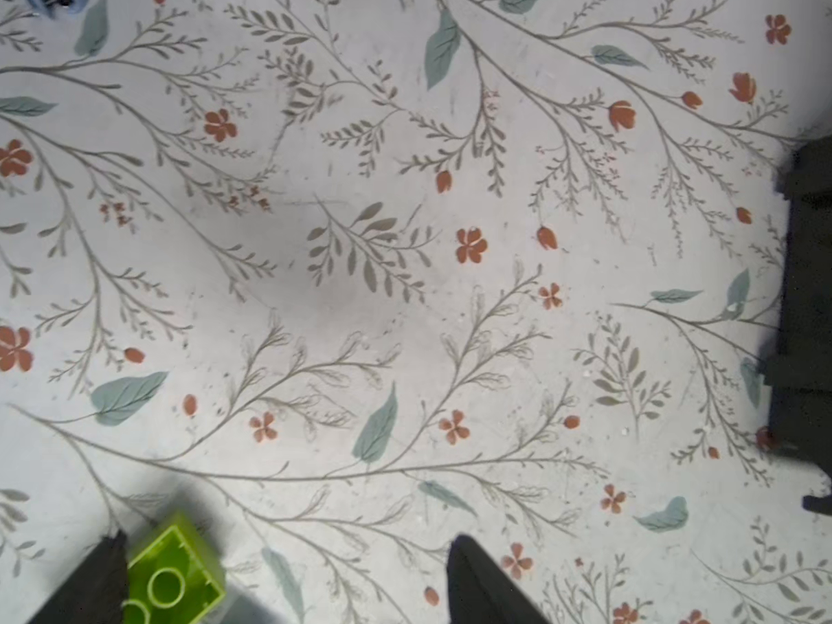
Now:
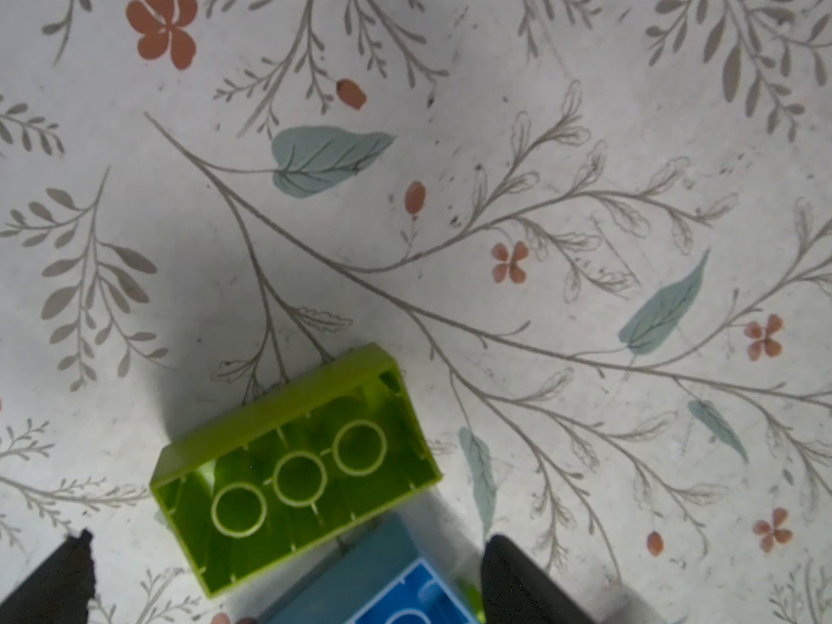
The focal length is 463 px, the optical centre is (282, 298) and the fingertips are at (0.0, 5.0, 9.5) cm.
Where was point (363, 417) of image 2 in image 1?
[164, 565]
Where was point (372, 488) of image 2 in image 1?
[183, 614]
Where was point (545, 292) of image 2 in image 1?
[293, 439]
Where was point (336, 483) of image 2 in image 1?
[158, 615]
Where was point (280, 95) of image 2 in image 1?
[90, 368]
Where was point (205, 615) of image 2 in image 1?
out of view
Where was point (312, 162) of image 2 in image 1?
[118, 401]
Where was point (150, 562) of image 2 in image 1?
out of view
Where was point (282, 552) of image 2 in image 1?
out of view
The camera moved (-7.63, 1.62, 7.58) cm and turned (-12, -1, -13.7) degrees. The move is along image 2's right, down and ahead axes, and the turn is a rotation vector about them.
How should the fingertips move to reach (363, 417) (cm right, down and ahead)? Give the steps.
Match in image 1: (164, 565)
Lens distortion: small
Corrected for the turn = (164, 565) rotated by (12, 1, 13.7) degrees = (138, 418)
Parallax in x = 138 - 363 = -225 px
Pixels from centre = 138 - 282 = -144 px
Depth = (focal length * move right - pixels from centre * move ahead) / parallax = (463 * (-7.63) - (-144) * 7.58) / (-225) = (-3532.69 - (-1091.52)) / (-225) = -2441.17 / (-225) = 10.8 cm
Right of the camera ≈ 1.9 cm
Down from the camera ≈ 2.6 cm
From the fingertips = (right, down, depth) - fingertips = (1.9, 2.6, 10.8) - (0.0, 5.0, 9.5) = (1.9, -2.4, 1.3) cm
Would the fingertips close on that exact spot? no
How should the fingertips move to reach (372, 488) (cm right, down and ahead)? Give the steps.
Match in image 1: (183, 614)
Lens distortion: small
Corrected for the turn = (183, 614) rotated by (12, 1, 13.7) degrees = (147, 461)
Parallax in x = 147 - 372 = -225 px
Pixels from centre = 147 - 282 = -135 px
Depth = (focal length * move right - pixels from centre * move ahead) / parallax = (463 * (-7.63) - (-135) * 7.58) / (-225) = (-3532.69 - (-1023.3)) / (-225) = -2509.39 / (-225) = 11.2 cm
Right of the camera ≈ 2.2 cm
Down from the camera ≈ 4.3 cm
From the fingertips = (right, down, depth) - fingertips = (2.2, 4.3, 11.2) - (0.0, 5.0, 9.5) = (2.2, -0.7, 1.7) cm
Would the fingertips close on that exact spot? no
